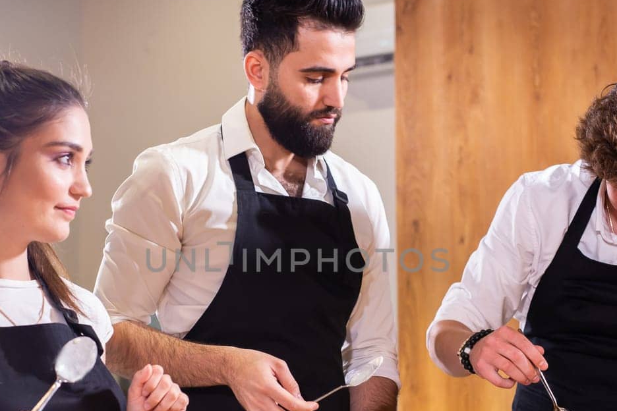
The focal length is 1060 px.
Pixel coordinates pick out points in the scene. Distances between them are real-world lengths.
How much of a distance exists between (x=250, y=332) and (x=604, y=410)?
817mm

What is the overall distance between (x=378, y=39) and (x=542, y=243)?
236 centimetres

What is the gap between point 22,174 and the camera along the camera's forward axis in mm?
1862

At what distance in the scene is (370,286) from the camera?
2.53 m

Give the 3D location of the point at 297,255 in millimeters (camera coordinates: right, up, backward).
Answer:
(-24, -113, -2364)

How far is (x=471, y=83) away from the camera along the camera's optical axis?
364cm

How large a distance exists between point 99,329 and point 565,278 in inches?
42.7

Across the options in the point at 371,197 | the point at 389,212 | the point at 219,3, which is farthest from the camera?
the point at 219,3

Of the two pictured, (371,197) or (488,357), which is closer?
(488,357)

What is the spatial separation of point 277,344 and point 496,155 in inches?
58.3

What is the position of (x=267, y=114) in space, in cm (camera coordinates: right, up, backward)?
(-10, 21, -247)

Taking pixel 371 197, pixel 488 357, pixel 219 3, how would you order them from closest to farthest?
pixel 488 357 < pixel 371 197 < pixel 219 3

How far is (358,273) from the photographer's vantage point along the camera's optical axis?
2493mm

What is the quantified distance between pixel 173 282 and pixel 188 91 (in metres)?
3.23

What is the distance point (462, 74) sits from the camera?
3664mm

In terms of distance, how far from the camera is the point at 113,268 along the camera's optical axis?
235 centimetres

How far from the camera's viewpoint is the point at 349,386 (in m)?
2.30

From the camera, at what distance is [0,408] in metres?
1.67

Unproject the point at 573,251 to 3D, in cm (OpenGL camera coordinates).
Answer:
(61, -11, -245)

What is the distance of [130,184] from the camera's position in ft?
7.83

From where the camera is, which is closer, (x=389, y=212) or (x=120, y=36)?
(x=389, y=212)

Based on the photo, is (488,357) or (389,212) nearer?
(488,357)

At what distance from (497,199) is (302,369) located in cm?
141
